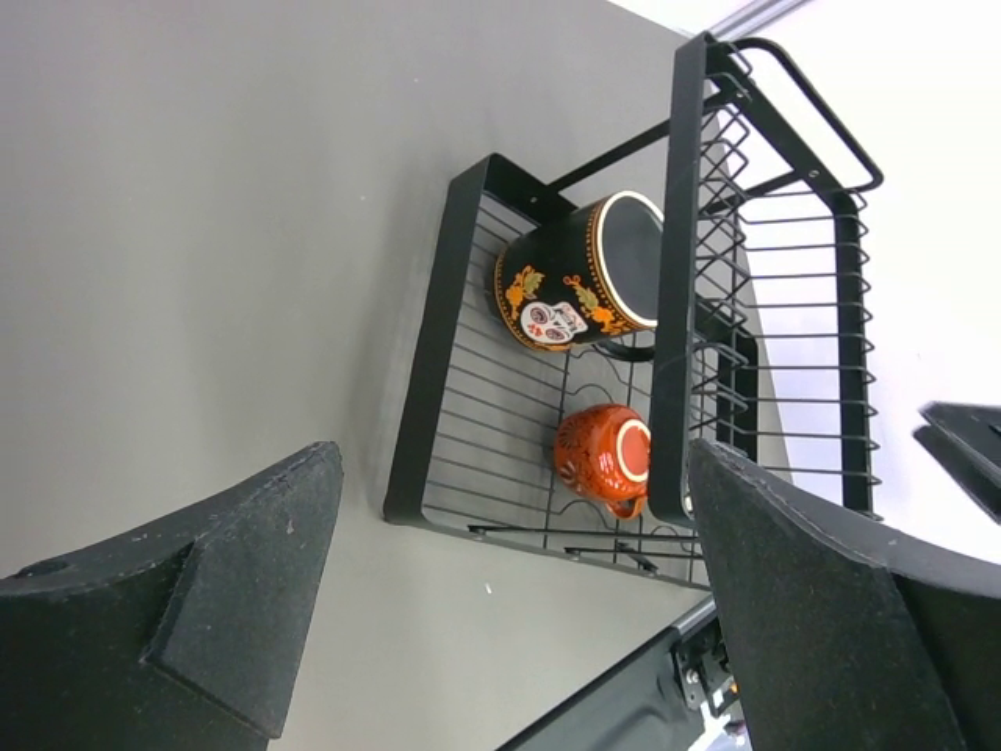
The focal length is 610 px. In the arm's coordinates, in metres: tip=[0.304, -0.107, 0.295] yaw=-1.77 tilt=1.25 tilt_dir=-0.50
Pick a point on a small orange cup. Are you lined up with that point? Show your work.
Small orange cup: pixel (602, 454)
Where the gripper would land if lowered straight down: (203, 503)
Offset right in the image ≈ 0.269 m
Offset up in the image ≈ 0.045 m
Image right, in the arm's axes = (cos(yaw), sin(yaw)) = (cos(-1.77), sin(-1.77)) = (-0.198, -0.980)
Image up, in the arm's axes = (-sin(yaw), cos(yaw)) = (0.980, -0.198)
Move = offset right × image right + offset up × image up = 0.269 × (-0.198, -0.980) + 0.045 × (0.980, -0.198) = (-0.009, -0.273) m
Target = tip + move = (0.304, -0.107) + (-0.009, -0.273) = (0.295, -0.380) m
Distance to move = √((-0.009)² + (-0.273)²) = 0.273 m
Lined up (within 0.02 m)? 0.273 ≥ 0.02, so no
